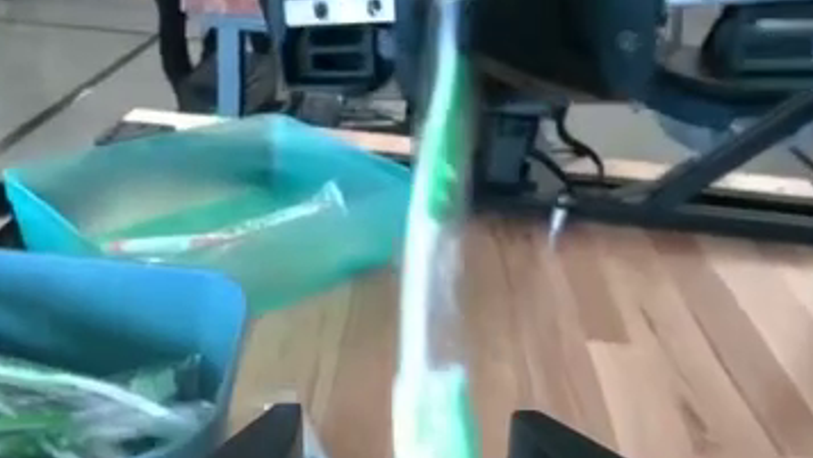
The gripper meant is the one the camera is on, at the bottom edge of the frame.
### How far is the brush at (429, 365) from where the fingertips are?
1.9 in

